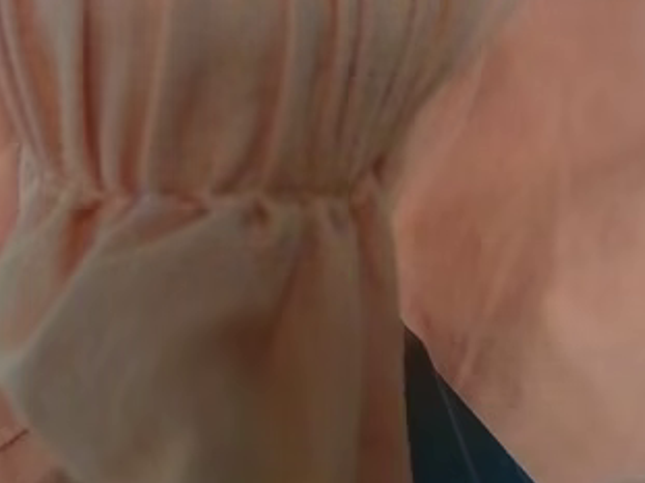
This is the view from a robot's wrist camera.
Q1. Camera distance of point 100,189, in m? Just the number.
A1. 0.060

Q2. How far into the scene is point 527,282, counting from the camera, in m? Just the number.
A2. 0.090

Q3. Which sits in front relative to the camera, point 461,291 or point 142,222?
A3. point 142,222

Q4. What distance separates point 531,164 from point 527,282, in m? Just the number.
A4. 0.013

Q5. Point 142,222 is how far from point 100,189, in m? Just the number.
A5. 0.004

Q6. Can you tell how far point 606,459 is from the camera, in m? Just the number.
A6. 0.090

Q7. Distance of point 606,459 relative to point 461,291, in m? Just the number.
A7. 0.023

